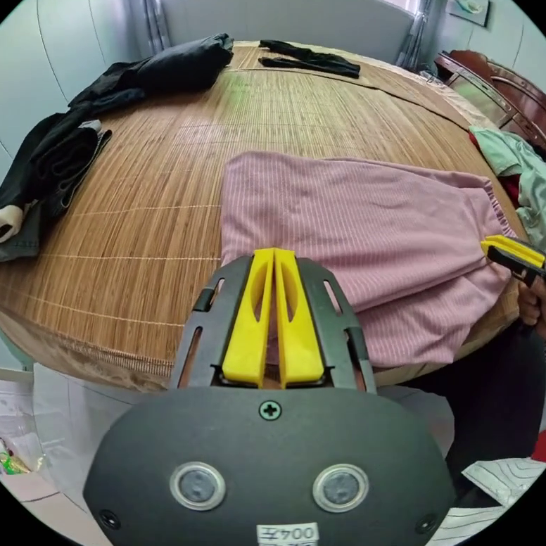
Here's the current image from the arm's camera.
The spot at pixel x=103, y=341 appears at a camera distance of 17.4 cm.
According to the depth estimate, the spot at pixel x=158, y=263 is 21.6 cm from the camera.
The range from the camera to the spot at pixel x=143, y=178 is 26.5 cm.
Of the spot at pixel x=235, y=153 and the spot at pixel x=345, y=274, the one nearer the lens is the spot at pixel x=345, y=274.
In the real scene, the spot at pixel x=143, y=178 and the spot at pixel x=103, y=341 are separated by 25.6 cm, point to point.
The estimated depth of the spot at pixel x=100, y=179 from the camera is 26.2 cm.
